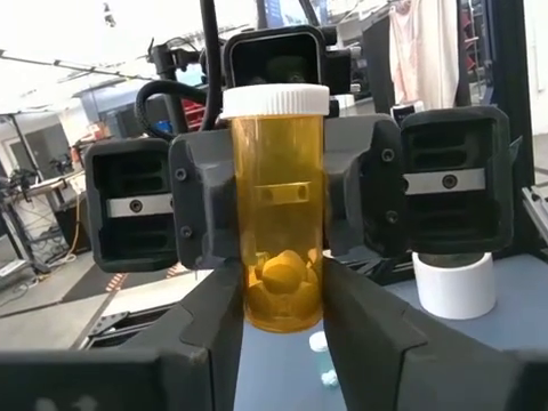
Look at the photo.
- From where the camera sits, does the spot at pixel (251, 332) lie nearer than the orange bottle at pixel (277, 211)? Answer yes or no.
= No
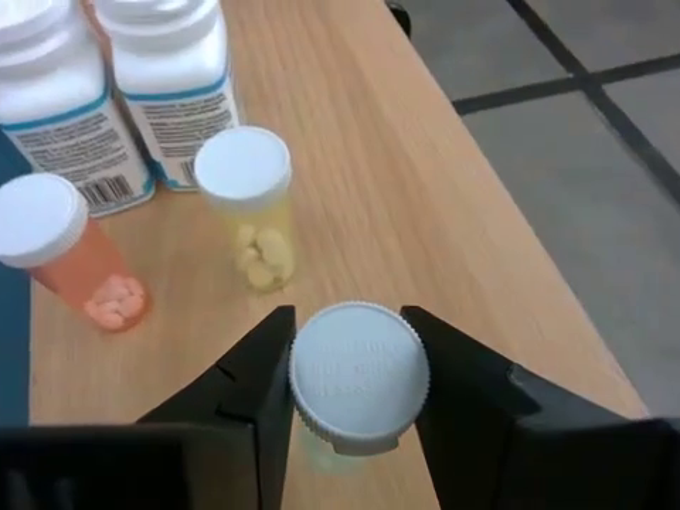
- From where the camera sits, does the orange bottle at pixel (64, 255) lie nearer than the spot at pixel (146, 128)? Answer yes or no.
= Yes
